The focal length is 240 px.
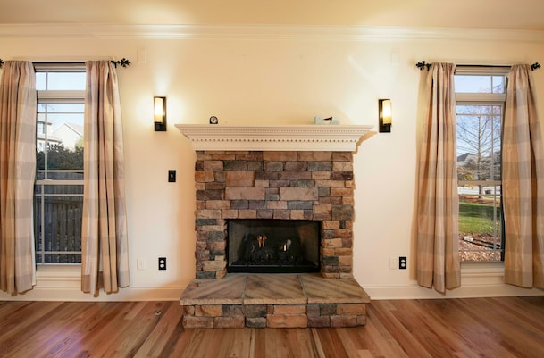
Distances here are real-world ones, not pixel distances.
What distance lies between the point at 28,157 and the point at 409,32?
3.84 m

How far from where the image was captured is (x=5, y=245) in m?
2.20

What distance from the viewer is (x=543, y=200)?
2264mm

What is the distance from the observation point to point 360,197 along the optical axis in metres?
2.37

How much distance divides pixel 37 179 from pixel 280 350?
9.09 ft

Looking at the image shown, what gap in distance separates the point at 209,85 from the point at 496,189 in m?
3.11

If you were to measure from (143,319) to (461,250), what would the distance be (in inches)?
123

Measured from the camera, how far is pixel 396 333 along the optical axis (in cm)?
186

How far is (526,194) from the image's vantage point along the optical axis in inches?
89.7

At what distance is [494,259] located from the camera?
2490 millimetres

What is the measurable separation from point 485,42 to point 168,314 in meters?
3.98

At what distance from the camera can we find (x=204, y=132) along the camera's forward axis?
6.91 ft

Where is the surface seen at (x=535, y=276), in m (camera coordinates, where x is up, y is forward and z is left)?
(-0.94, 2.31, -2.53)

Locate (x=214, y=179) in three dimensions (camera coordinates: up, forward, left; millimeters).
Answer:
(-8, 2208, 530)

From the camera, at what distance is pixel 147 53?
2316mm

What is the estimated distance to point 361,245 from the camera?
237 centimetres

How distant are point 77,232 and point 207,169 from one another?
5.11 feet

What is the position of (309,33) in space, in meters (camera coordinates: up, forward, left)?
(1.41, 2.30, -0.36)
